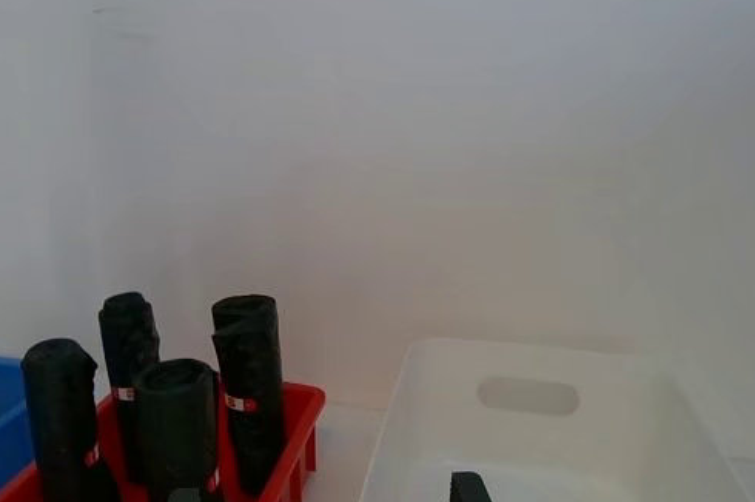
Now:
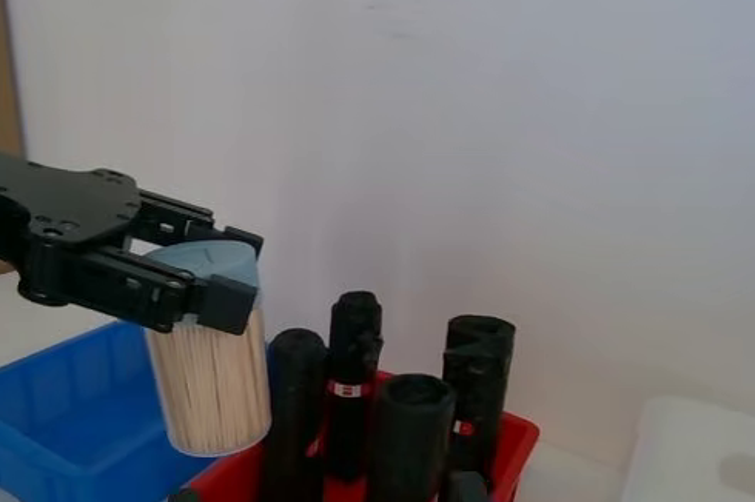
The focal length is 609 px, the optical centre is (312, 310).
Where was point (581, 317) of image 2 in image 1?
[349, 283]
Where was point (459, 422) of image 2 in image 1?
[241, 400]
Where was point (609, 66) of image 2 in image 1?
[322, 50]
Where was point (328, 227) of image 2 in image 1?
[101, 236]
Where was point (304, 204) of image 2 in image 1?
[71, 216]
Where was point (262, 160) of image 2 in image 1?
[18, 178]
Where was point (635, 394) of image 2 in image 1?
[407, 344]
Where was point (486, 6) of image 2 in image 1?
[204, 2]
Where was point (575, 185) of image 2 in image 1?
[317, 162]
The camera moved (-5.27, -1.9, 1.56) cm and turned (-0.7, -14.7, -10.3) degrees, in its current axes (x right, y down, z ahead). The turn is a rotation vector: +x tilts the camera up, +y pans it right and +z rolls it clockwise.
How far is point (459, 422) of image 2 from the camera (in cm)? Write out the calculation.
In image 1: (241, 400)
Lens distortion: small
Without the rotation = (241, 400) rotated by (0.7, 14.7, 10.3) degrees = (383, 392)
Parallax in x = 383 - 459 = -76 px
Pixels from centre = 383 - 312 = 71 px
Depth = (focal length × move right - pixels from centre × move ahead) / parallax = (609 × (-5.27) - 71 × 1.56) / (-76) = (-3209.43 - 110.76) / (-76) = -3320.19 / (-76) = 43.7 cm
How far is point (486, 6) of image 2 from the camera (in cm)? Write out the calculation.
In image 1: (204, 2)
Lens distortion: small
Without the rotation = (204, 2) rotated by (0.7, 14.7, 10.3) degrees = (418, -8)
Parallax in x = 418 - 486 = -68 px
Pixels from centre = 418 - 312 = 106 px
Depth = (focal length × move right - pixels from centre × move ahead) / parallax = (609 × (-5.27) - 106 × 1.56) / (-68) = (-3209.43 - 165.36) / (-68) = -3374.79 / (-68) = 49.6 cm
